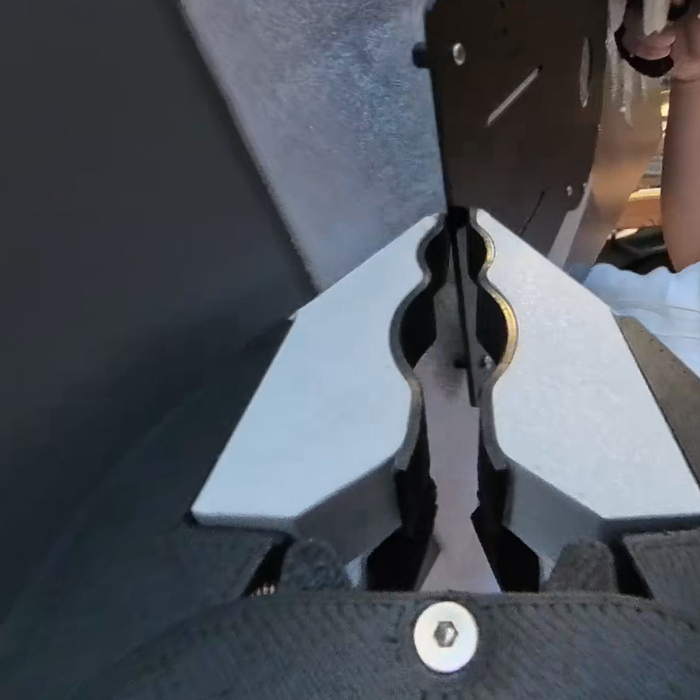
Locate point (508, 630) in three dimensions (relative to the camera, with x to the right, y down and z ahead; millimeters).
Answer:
(16, 26, 54)

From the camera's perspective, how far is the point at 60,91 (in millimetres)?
85

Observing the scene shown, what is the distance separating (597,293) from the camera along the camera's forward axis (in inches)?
13.37

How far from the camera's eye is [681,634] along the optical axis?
1.95 inches

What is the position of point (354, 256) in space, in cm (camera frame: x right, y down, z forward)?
(0.3, -2.6, 14.1)

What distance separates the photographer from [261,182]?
0.115m

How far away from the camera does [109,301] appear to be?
0.310 ft

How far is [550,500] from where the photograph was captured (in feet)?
0.219

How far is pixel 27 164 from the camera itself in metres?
0.083

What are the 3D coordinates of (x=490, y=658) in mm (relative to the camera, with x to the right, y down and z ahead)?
(14, 27, 52)

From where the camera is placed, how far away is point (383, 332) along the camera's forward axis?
94 millimetres

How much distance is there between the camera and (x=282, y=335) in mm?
97

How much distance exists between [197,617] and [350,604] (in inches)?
0.58
